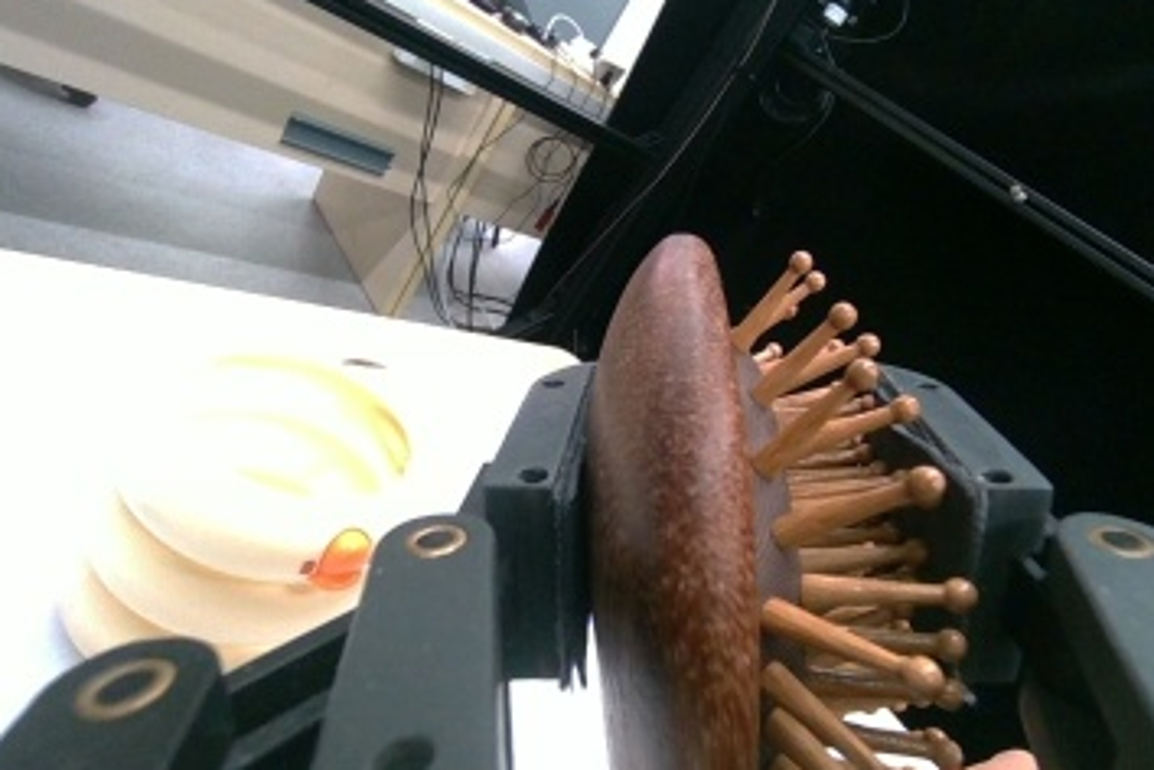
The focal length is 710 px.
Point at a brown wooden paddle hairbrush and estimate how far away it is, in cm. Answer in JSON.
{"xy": [689, 471], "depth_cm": 7.3}
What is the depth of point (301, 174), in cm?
207.1
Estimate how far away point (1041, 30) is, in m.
1.151
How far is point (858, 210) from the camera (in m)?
1.362
